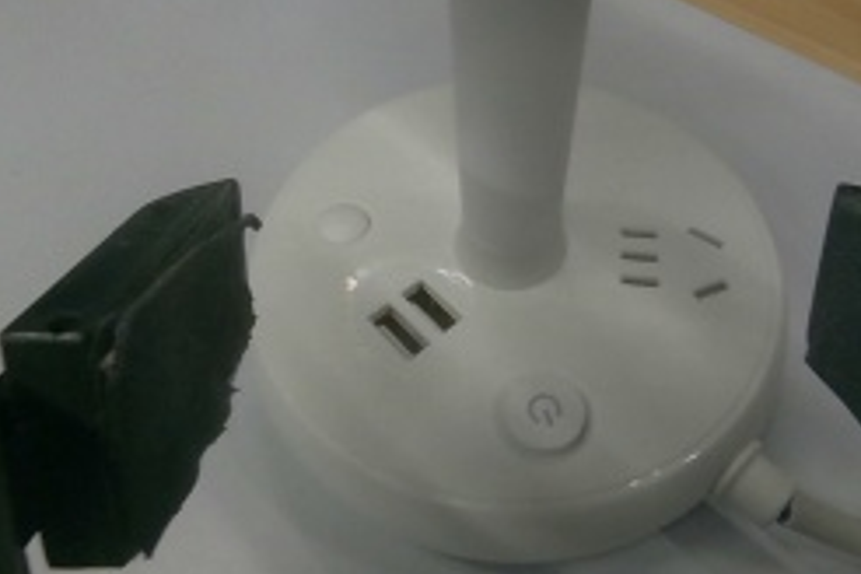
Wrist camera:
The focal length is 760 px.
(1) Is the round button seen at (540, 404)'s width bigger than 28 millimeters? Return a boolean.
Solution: False
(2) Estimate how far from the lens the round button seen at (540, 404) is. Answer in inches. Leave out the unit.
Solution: 5.6
